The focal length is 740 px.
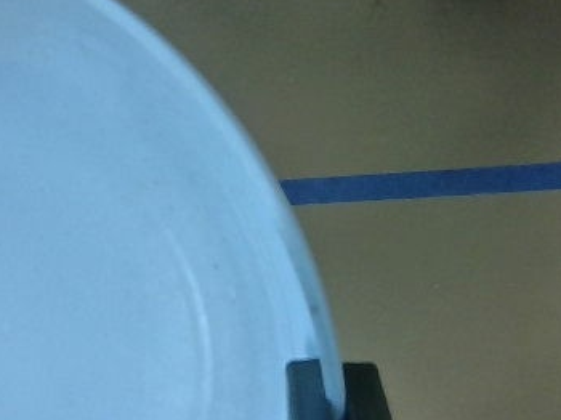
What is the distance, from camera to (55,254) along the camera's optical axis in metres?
0.190

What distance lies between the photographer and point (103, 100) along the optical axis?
0.171m

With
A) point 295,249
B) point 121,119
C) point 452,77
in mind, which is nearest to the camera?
point 295,249

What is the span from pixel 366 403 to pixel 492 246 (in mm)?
144

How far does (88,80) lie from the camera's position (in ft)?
0.557

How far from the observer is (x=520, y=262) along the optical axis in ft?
0.895

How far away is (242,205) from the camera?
0.164 metres

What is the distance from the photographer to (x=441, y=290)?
279mm

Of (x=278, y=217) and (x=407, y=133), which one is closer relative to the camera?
(x=278, y=217)

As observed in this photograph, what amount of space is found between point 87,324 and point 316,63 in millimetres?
122

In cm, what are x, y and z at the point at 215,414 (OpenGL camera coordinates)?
(-1.6, -5.0, -18.7)

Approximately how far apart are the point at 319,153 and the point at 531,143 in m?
0.075

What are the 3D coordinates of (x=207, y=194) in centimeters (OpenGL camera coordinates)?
(-1.7, 0.4, -17.0)

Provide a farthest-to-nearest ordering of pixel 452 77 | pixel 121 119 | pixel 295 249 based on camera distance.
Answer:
pixel 452 77 > pixel 121 119 > pixel 295 249

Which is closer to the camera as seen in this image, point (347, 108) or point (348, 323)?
point (347, 108)

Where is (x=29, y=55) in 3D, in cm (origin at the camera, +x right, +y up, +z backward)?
(-5.9, 3.6, -17.2)

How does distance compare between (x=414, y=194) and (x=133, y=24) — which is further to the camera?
(x=414, y=194)

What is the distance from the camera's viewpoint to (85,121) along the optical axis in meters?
0.175

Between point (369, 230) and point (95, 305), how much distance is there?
0.117 metres

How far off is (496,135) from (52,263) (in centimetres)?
15.6

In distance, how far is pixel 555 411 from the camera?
289mm

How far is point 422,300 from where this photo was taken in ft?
0.921
